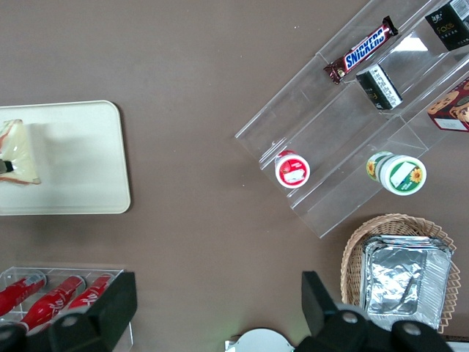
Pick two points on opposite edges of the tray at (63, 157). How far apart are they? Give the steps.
Physical size ≈ 24.5 cm
Endpoints: (63, 103), (65, 213)
Size in the image = √((65 - 63)² + (213 - 103)²) = 110 px
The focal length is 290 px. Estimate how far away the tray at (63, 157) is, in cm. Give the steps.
Distance from the camera = focal length × physical size / size in the image = 290 × 24.5 / 110 = 64.6 cm
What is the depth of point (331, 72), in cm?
50.3
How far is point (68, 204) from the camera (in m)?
0.662
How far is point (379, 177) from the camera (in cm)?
39.4
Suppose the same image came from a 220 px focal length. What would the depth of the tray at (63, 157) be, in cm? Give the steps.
Distance from the camera = focal length × physical size / size in the image = 220 × 24.5 / 110 = 49.0 cm
